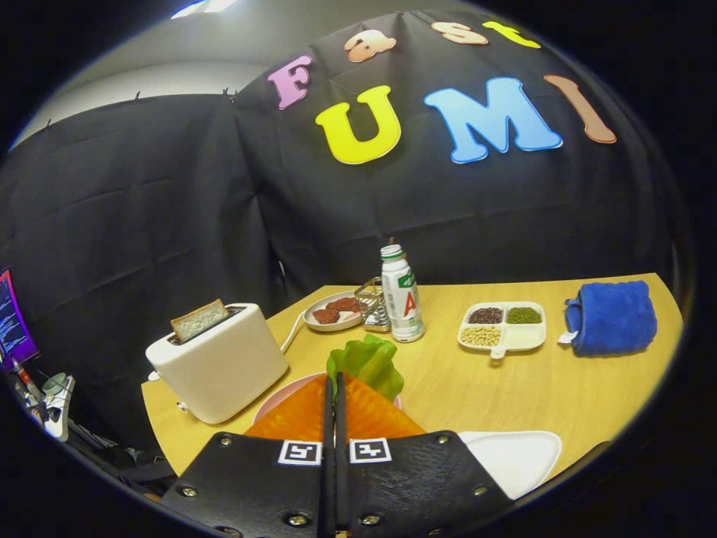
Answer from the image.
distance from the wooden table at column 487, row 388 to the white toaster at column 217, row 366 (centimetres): 38.8
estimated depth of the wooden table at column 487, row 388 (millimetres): 263
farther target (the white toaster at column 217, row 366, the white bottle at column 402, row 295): white bottle
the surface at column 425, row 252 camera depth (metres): 0.731
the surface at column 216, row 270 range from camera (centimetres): 90.0
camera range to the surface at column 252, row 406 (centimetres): 32.1
